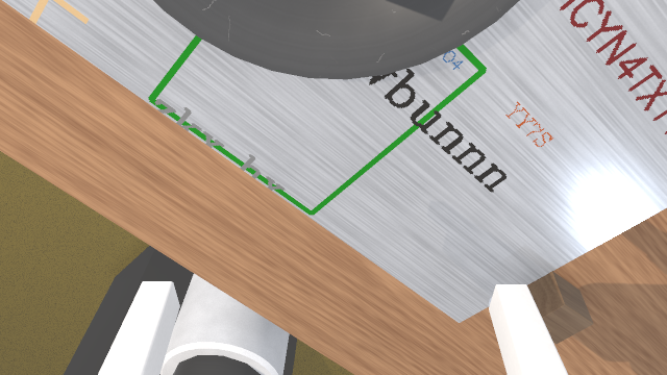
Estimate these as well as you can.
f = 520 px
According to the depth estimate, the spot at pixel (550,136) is 25.9 cm from the camera.
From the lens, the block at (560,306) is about 29.7 cm away.
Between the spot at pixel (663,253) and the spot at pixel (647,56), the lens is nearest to the spot at pixel (647,56).
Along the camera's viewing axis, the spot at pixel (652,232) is 29.4 cm out.
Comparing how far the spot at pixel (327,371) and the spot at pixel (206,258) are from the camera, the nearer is the spot at pixel (206,258).
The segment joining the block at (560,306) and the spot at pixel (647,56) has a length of 14.4 cm.
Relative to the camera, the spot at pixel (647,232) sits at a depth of 29.4 cm.
